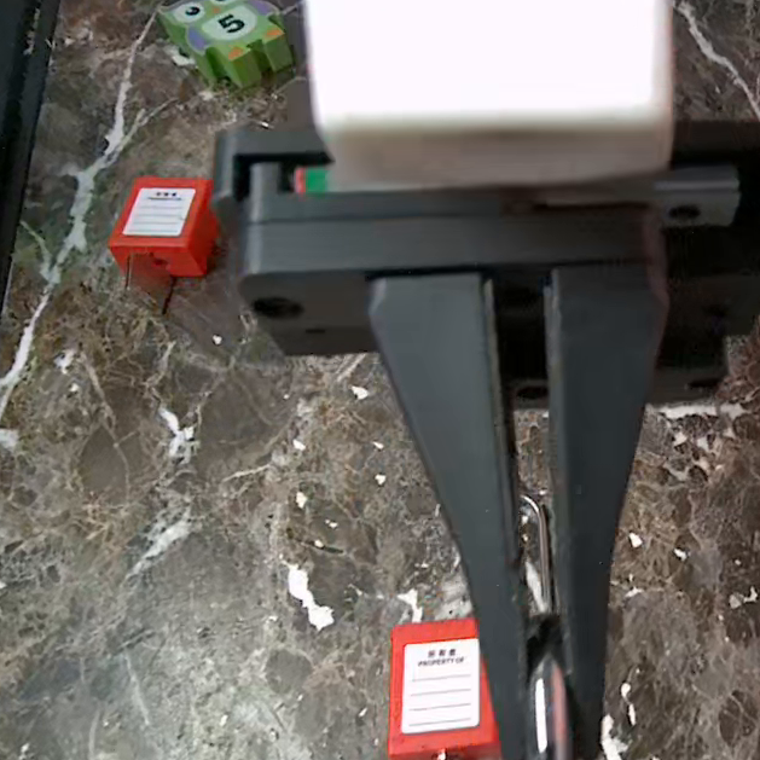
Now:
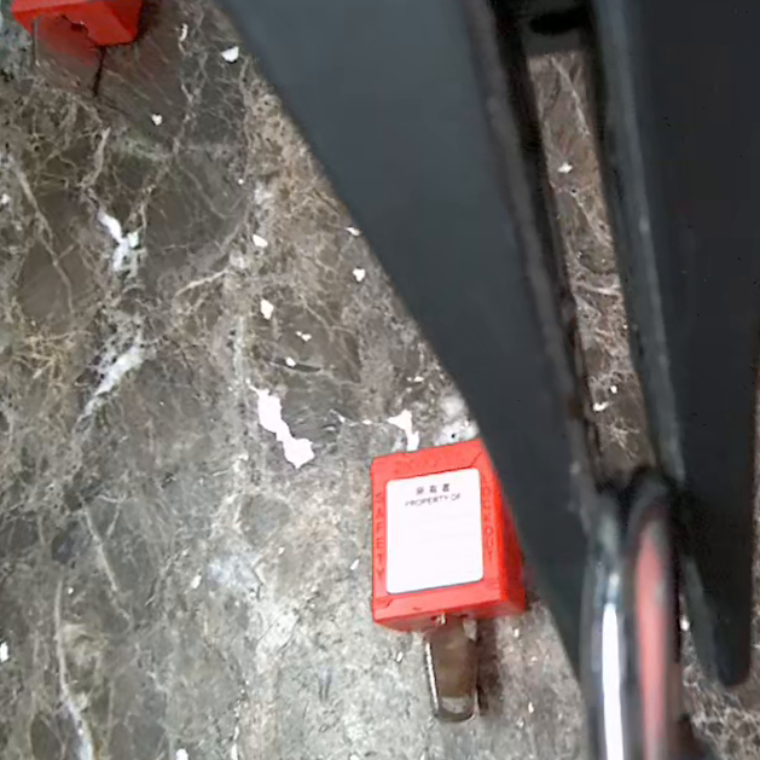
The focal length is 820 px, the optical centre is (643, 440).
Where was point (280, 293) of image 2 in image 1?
[314, 487]
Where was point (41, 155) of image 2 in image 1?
[111, 355]
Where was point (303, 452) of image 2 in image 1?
[325, 617]
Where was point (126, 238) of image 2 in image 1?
[182, 431]
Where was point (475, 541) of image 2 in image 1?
[474, 696]
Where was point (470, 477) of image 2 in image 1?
[472, 645]
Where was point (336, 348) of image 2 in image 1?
[358, 536]
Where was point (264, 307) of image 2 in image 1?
[298, 498]
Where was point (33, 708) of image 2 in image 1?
out of view
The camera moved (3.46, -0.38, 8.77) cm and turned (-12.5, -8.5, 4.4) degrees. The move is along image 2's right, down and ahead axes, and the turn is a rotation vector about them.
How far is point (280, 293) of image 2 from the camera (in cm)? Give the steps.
Same point in image 1: (314, 487)
Lens distortion: small, but non-square pixels can throw off triangulation
Estimated depth ≈ 28.2 cm
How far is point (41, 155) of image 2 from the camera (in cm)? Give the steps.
Same point in image 1: (111, 355)
Lens distortion: small, but non-square pixels can throw off triangulation
Estimated depth ≈ 31.5 cm
